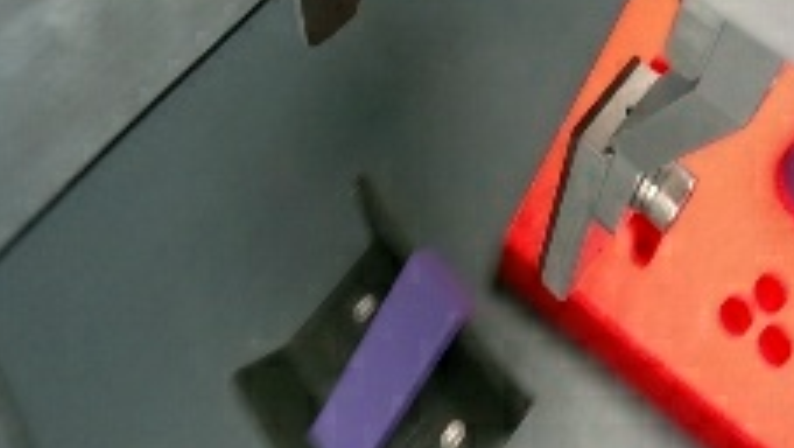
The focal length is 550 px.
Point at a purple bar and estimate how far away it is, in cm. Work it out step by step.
Position in the image: (428, 306)
Edges: (356, 352), (414, 391)
Size in pixels = sqrt((414 - 356)^2 + (391 - 352)^2) = 70 px
Physical size ≈ 3.4 cm
Distance = focal length * physical size / size in pixels = 550 * 3.4 / 70 = 26.7 cm
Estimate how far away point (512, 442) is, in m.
0.311
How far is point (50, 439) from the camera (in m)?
0.331
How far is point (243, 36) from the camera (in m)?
0.402
